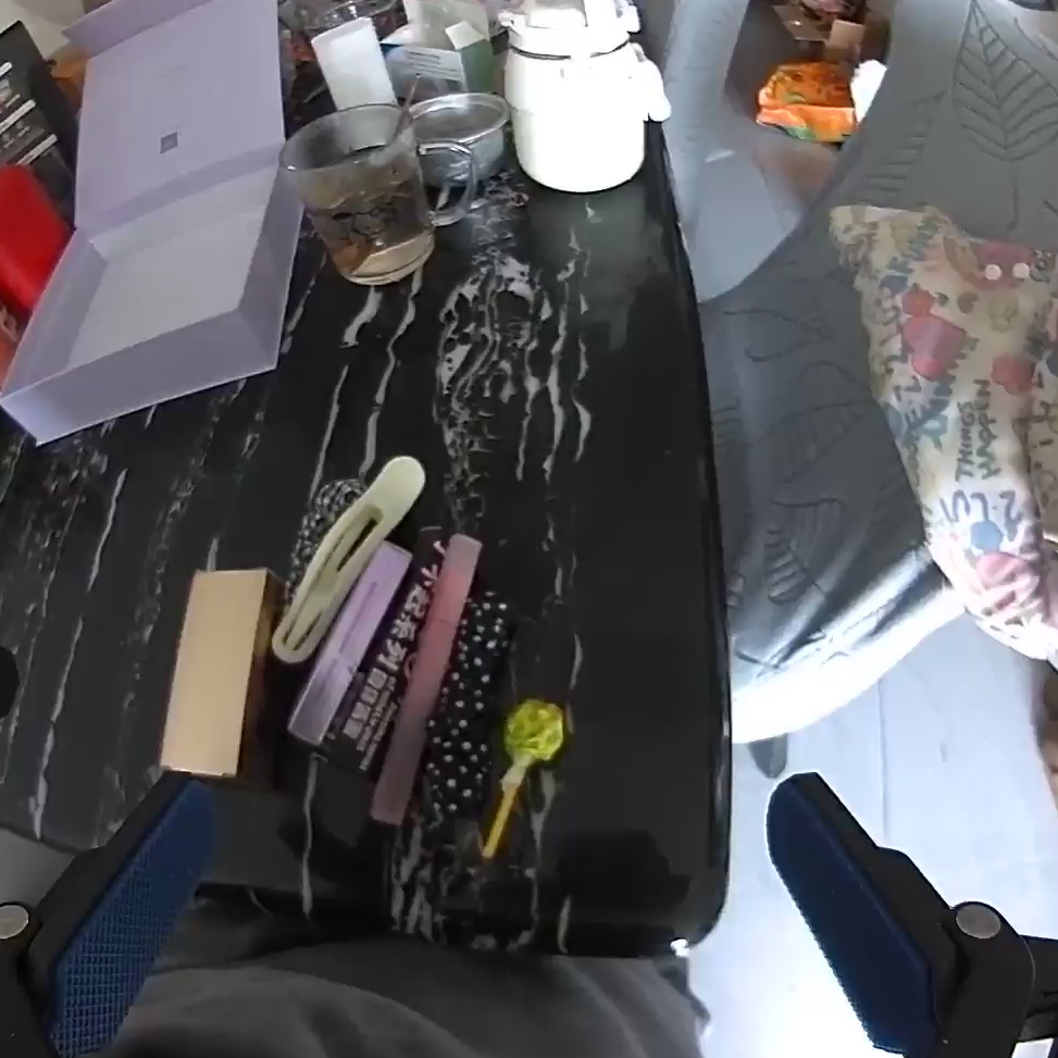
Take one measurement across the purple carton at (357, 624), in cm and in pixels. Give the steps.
Physical size ≈ 9.3 cm
Edge pixels: (300, 739), (396, 546)
Size in the image = √((396 - 300)² + (739 - 546)²) = 216 px
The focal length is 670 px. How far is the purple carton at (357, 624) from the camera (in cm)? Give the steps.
Distance = focal length · physical size / size in the image = 670 · 9.3 / 216 = 28.8 cm
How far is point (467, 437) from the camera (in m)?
0.380
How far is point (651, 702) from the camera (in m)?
0.304
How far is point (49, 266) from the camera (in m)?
0.479
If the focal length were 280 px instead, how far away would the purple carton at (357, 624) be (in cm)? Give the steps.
Distance = focal length · physical size / size in the image = 280 · 9.3 / 216 = 12.1 cm
